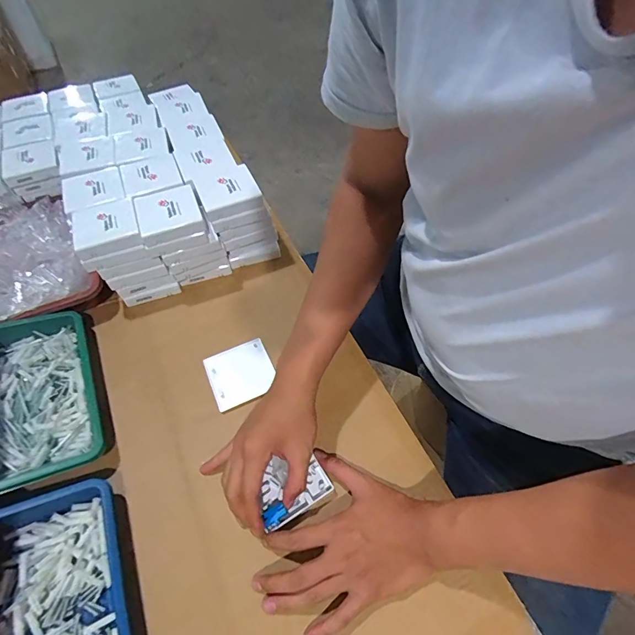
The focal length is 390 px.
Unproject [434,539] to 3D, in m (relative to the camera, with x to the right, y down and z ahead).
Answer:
(0.110, 0.209, 0.371)

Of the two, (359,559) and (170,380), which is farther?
(170,380)

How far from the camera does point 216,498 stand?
48.2cm

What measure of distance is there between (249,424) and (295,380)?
2.68 inches

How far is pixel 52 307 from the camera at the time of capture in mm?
558

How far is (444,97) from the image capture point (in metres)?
0.23

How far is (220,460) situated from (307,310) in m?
0.20

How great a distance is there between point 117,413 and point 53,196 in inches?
16.61

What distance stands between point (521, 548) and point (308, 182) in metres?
2.10

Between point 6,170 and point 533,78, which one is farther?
point 6,170

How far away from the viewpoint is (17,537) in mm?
414

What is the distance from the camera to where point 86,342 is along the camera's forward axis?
22.20 inches

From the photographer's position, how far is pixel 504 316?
28.3cm

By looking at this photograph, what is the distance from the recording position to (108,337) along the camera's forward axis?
1.919 feet

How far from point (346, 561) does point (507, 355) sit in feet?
0.83

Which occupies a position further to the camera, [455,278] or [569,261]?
[455,278]

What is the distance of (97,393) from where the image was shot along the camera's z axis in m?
0.53

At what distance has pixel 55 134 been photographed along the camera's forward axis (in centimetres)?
69.9

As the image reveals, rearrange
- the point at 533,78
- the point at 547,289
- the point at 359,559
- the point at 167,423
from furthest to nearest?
the point at 167,423, the point at 359,559, the point at 547,289, the point at 533,78

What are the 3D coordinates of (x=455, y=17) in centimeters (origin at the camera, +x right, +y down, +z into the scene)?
(7.6, -16.6, 21.8)

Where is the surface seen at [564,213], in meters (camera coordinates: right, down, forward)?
(0.131, -0.055, 0.209)

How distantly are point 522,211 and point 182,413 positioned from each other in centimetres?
47.4

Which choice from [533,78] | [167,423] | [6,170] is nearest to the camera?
[533,78]
